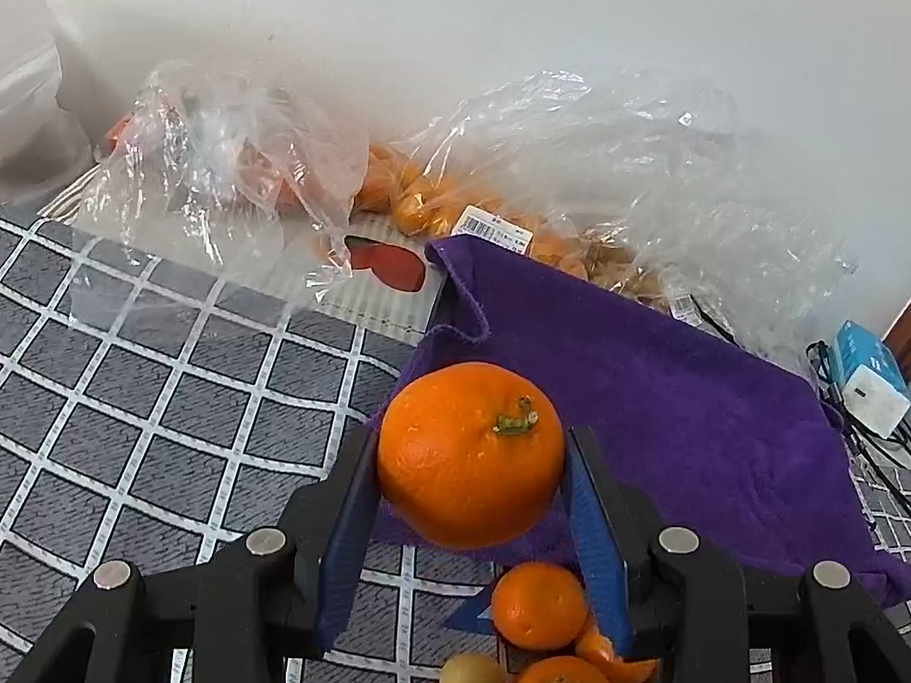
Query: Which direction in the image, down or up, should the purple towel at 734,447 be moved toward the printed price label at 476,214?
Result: up
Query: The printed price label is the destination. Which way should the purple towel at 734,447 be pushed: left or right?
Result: left
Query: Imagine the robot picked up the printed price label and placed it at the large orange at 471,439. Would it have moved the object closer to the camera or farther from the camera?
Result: closer
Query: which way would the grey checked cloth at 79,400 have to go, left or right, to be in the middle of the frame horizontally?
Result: right
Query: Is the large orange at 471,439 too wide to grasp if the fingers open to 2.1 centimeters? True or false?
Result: True
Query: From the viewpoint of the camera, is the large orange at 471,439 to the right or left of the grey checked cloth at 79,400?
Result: right
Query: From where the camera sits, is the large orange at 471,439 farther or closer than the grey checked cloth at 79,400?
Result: closer
